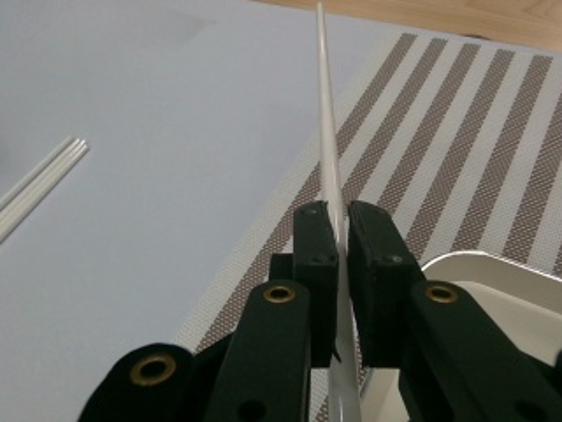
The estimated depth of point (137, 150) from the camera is 28.3 cm.
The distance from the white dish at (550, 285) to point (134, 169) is 25.4 cm.
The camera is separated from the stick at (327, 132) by 13.3 cm.
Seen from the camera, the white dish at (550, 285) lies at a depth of 15.2 cm.
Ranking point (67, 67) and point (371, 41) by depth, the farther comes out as point (67, 67).
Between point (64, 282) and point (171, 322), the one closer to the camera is point (171, 322).
